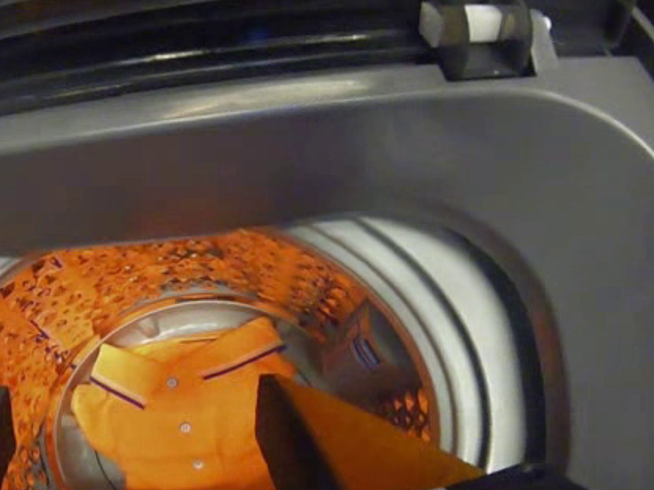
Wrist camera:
Query: Estimate how far from the lens the surface at (x=237, y=74) is.
Result: Approx. 12.9 cm.
Query: How far from the top-loading washing machine located at (x=574, y=237) is the surface at (x=185, y=76)?
Result: Approx. 14.0 cm.
Query: How far off is the grey top deck located at (x=211, y=158) from whoever took this picture?
Result: Approx. 14.0 cm.
